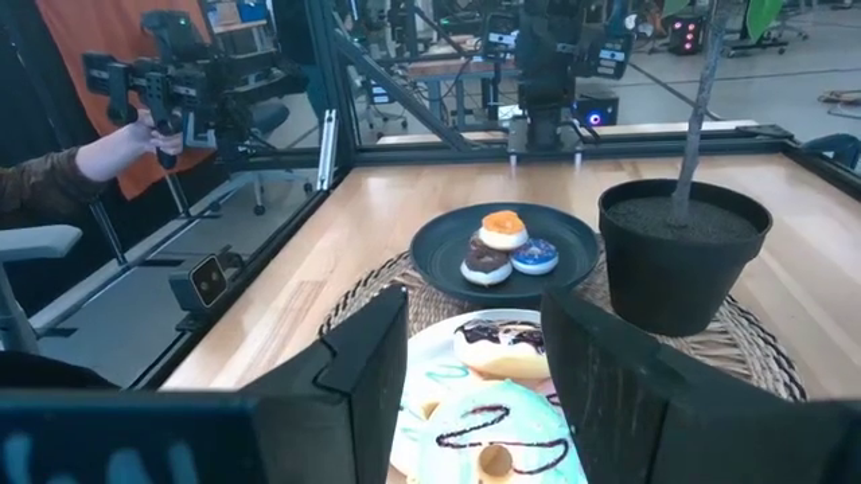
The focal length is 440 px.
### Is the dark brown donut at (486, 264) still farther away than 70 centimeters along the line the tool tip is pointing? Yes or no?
No.

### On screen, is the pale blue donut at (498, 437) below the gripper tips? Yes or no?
Yes.

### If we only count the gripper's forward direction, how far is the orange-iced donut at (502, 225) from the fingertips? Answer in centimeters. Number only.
33.1

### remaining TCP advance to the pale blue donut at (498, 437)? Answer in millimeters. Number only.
75

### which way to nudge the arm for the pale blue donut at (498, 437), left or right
right

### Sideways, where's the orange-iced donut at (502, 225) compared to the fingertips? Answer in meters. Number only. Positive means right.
0.063

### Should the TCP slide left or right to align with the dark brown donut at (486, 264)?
right

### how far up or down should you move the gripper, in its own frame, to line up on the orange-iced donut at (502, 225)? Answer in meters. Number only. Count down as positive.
0.088

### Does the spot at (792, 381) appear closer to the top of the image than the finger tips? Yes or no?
No.

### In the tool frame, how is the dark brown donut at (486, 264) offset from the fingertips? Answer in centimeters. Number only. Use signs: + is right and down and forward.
[4.4, 11.8, 30.0]

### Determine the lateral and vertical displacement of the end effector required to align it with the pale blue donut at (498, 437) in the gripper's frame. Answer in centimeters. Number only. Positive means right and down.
[2.4, 11.4]

